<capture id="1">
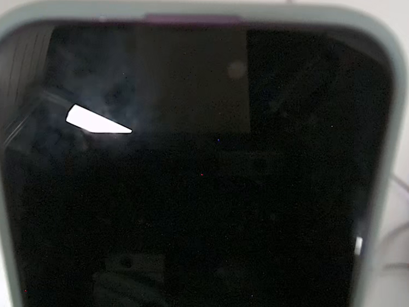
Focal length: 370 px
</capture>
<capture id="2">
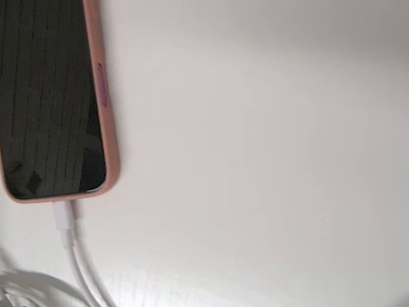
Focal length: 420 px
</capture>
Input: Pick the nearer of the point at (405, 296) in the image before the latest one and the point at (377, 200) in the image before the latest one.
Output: The point at (377, 200) in the image before the latest one
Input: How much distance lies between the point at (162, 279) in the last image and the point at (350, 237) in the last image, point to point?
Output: 0.095m
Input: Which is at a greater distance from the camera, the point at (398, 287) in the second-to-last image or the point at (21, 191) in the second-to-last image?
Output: The point at (398, 287) in the second-to-last image
